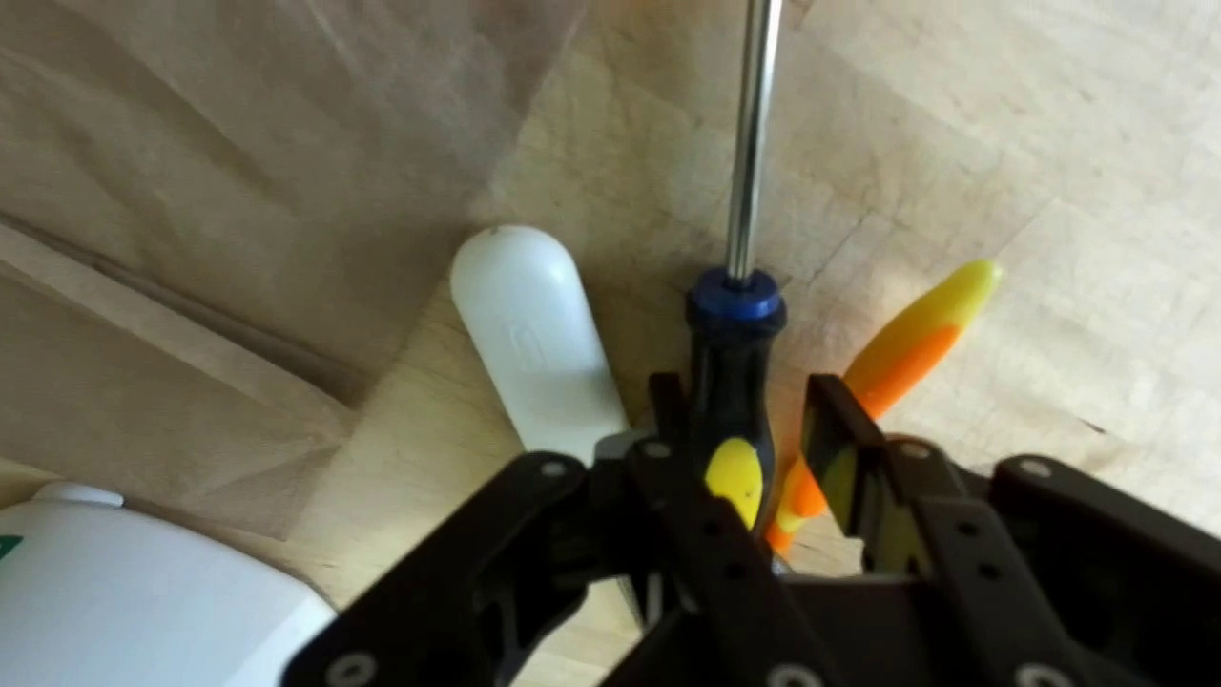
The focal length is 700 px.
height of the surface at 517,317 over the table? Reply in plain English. Measured up from the table, the surface at 517,317 is at 0.016 meters.
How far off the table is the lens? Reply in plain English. The camera is 0.146 meters above the table.
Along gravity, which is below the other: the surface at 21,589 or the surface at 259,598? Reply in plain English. The one that's lower is the surface at 259,598.
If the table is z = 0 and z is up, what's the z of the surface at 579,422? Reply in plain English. Relative to the table, the height of the surface at 579,422 is 0.015 meters.
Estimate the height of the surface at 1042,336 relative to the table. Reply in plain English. The surface at 1042,336 is 0.000 meters above the table.
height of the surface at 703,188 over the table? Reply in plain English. The surface at 703,188 is 0.000 meters above the table.
